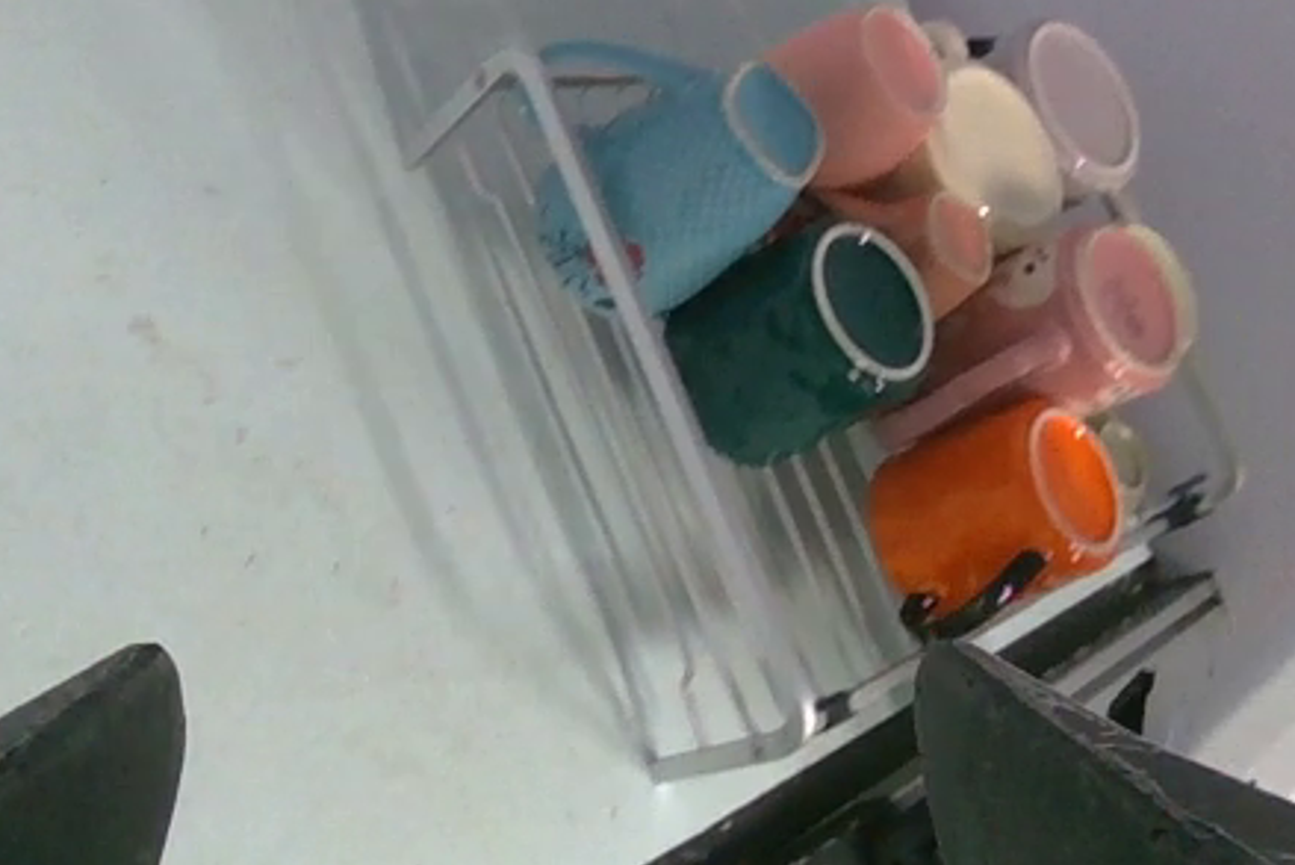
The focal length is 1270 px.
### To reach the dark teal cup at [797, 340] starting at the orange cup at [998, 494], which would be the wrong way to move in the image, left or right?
right

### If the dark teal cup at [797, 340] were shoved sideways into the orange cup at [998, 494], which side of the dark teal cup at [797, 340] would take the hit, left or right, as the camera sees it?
right

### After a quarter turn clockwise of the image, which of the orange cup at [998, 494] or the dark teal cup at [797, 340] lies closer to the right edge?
the dark teal cup

